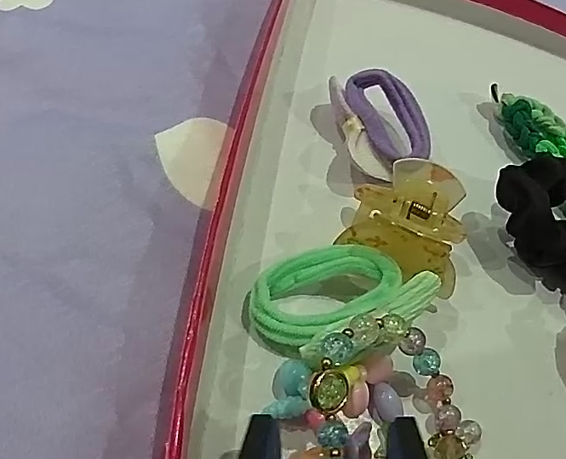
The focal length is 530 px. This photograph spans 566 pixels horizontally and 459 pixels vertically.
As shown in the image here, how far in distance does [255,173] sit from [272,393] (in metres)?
0.077

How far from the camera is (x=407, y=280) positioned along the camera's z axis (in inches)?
6.12

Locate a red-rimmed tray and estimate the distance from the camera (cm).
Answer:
[220, 218], 14.6 cm

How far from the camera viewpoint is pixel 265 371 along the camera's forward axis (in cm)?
14.3

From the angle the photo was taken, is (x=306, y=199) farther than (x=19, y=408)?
Yes

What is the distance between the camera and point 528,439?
14.2 centimetres

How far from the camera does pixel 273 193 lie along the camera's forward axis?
180mm

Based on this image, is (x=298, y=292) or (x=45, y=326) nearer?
(x=45, y=326)

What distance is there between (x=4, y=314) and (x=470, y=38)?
0.261 meters

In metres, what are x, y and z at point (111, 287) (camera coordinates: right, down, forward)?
(-0.050, 0.016, 0.147)

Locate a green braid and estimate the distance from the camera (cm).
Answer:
(542, 133), 21.1 cm

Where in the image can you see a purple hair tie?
(380,116)

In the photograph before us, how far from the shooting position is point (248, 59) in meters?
0.219

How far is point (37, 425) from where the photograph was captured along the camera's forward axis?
11.9 cm

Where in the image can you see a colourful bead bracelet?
(357, 413)

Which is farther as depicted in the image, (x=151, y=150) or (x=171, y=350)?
(x=151, y=150)

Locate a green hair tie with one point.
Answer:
(323, 294)

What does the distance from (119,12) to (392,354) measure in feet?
0.631

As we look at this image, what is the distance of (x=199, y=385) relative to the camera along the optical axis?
13.5cm

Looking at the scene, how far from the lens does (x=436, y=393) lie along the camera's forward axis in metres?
0.141

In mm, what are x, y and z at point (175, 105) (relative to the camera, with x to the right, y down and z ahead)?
(-41, -48, 195)

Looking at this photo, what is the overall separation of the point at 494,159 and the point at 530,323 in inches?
3.08
